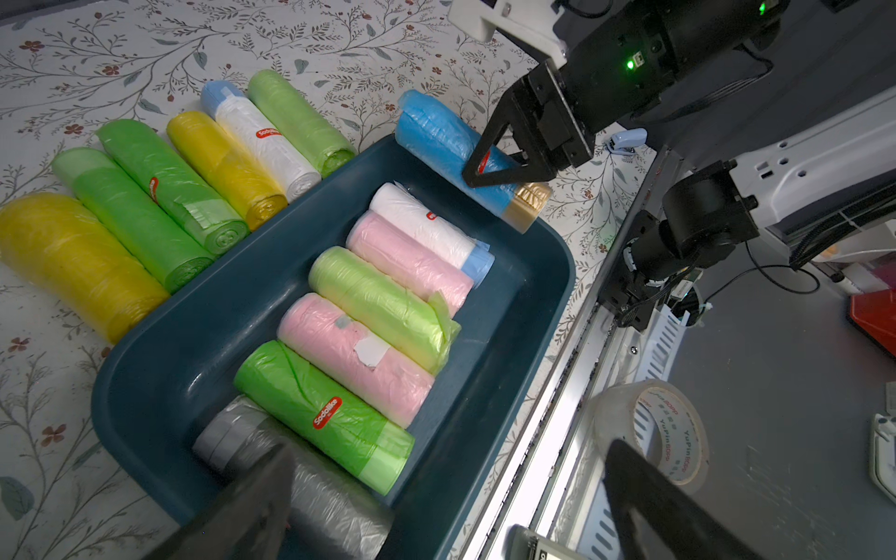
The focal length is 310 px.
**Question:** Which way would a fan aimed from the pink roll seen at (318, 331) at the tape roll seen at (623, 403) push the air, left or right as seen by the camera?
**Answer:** right

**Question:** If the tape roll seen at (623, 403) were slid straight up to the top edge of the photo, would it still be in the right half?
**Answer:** yes

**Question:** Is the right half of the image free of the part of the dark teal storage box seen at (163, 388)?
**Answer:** yes

